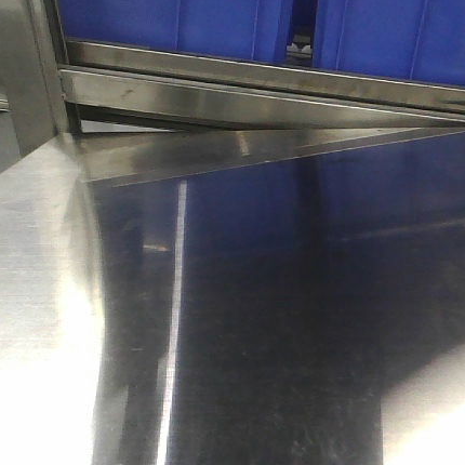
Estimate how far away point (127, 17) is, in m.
0.69
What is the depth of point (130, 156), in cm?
67.3
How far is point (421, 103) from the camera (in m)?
0.69
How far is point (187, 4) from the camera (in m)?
0.69
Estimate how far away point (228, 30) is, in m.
0.70
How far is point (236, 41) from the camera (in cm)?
70.0
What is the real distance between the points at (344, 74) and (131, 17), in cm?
28.6
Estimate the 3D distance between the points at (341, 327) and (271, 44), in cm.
49.7
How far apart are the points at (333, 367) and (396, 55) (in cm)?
52.6
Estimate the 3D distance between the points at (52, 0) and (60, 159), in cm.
19.0
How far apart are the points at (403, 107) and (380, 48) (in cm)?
8.5
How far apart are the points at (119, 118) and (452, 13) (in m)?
0.47
